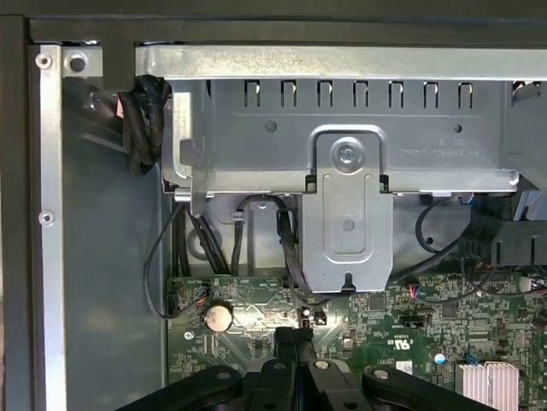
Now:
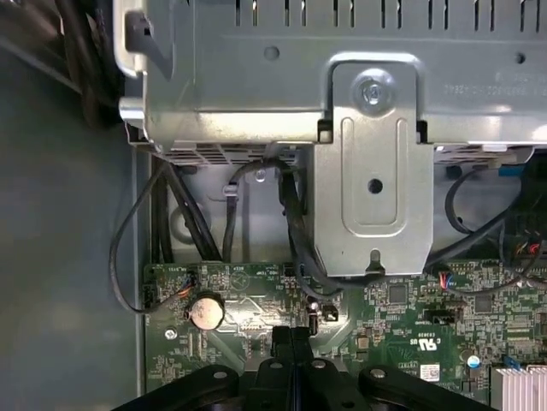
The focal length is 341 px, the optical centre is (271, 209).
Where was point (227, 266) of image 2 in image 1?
[235, 279]
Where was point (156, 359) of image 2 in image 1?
[177, 356]
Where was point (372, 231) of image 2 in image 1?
[346, 259]
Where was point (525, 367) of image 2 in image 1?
[483, 363]
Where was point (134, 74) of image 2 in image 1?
[185, 177]
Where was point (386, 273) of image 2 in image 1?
[357, 290]
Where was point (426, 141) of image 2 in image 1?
[387, 190]
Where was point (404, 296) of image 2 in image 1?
[382, 304]
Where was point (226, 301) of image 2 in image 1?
[235, 308]
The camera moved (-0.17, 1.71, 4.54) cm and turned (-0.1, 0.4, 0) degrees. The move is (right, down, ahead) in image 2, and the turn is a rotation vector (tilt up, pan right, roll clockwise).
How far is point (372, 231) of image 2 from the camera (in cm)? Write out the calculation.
Match in image 1: (346, 259)
Lens distortion: small
Without the rotation = (346, 259) rotated by (0.1, -0.4, 0) degrees = (343, 258)
Parallax in x = 343 - 372 = -29 px
Pixels from centre = 343 - 271 = 72 px
Depth = (focal length · move right - pixels from centre · move ahead) / parallax = (341 · (-0.17) - 72 · 4.54) / (-29) = (-57.97 - 326.88) / (-29) = -384.85 / (-29) = 13.3 cm
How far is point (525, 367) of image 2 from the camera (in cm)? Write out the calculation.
Match in image 1: (483, 363)
Lens distortion: small
Without the rotation = (483, 363) rotated by (0.1, -0.4, 0) degrees = (480, 362)
Parallax in x = 480 - 525 = -45 px
Pixels from centre = 480 - 271 = 209 px
Depth = (focal length · move right - pixels from centre · move ahead) / parallax = (341 · (-0.17) - 209 · 4.54) / (-45) = (-57.97 - 948.86) / (-45) = -1006.83 / (-45) = 22.4 cm
